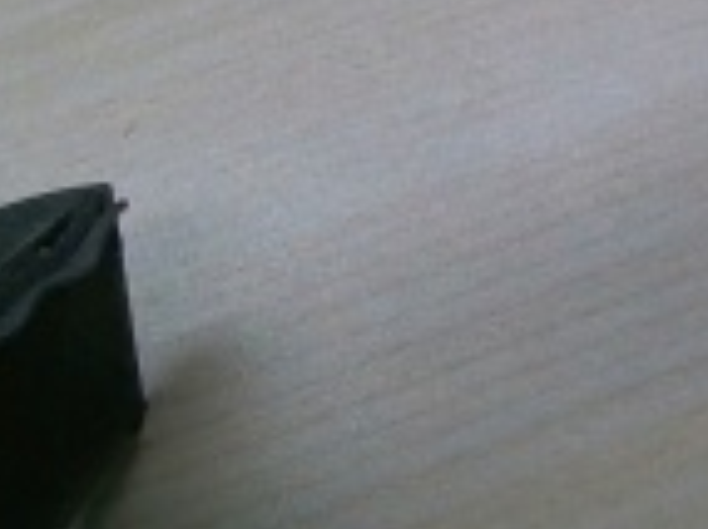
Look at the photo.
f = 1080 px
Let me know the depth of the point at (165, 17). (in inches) ~4.8 inches
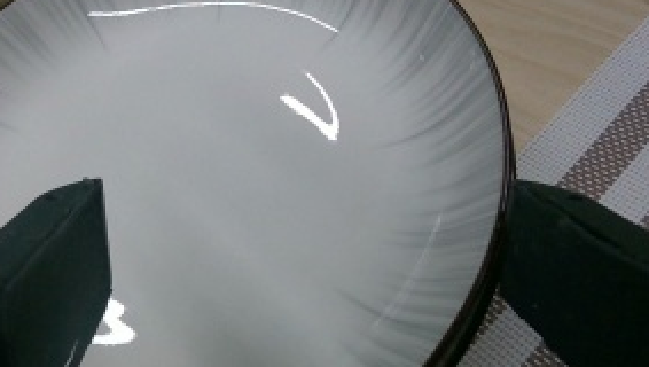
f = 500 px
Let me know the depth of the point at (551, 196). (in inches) ~3.5 inches
